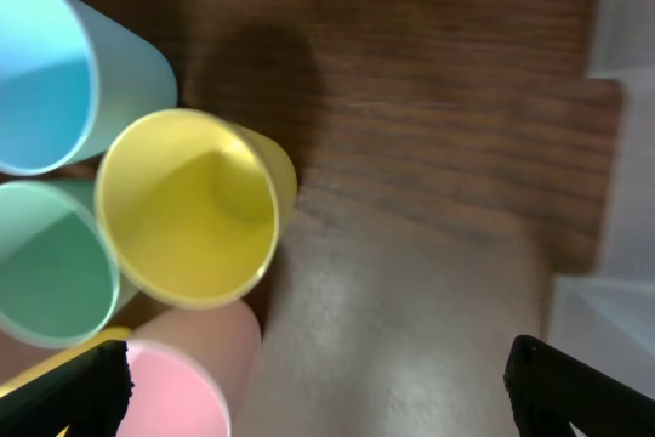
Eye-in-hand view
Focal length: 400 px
> To crop this photo so the yellow cup near (198, 176) stays in but the light blue cup near (44, 78) is cut off, which side should I trim from, right or left?
left
> If you nudge a selection box from the yellow cup near (198, 176) to the light blue cup near (44, 78) on this image using arrow keys, do you press right or left?
left
